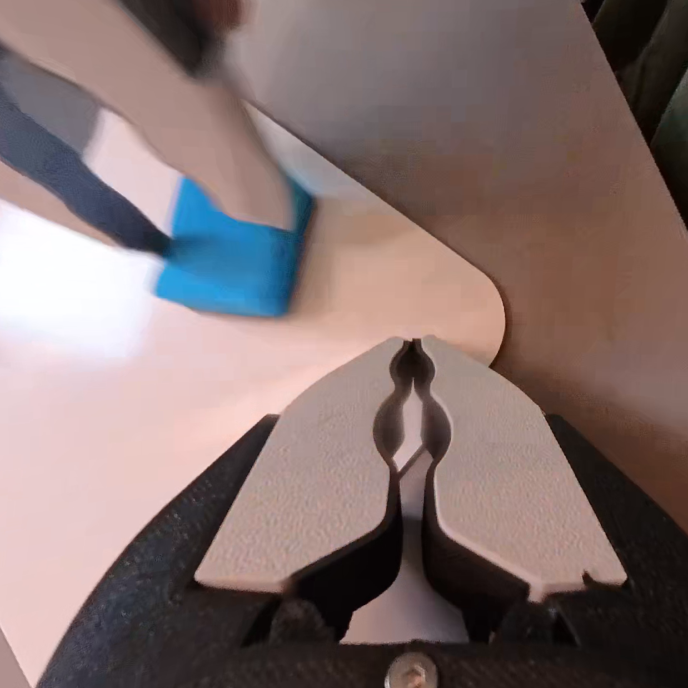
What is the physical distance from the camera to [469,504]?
7.2cm

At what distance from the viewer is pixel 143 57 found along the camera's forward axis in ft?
0.32

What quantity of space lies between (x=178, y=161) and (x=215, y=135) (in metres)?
0.01

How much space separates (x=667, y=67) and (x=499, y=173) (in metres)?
0.06

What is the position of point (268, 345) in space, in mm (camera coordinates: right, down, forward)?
(-26, 1, 174)

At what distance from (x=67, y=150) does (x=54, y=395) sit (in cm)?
11.7

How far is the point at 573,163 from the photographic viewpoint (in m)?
0.14

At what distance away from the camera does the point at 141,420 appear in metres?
0.19

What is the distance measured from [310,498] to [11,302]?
227 millimetres

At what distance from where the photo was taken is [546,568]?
0.06 m

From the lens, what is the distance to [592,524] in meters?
0.07

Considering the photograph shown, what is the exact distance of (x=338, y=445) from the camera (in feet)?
0.29

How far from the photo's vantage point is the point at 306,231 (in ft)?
0.57

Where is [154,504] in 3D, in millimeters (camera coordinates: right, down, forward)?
(-70, 63, 182)

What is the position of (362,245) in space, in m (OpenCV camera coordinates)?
(0.008, -0.035, 0.165)

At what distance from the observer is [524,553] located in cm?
6.2
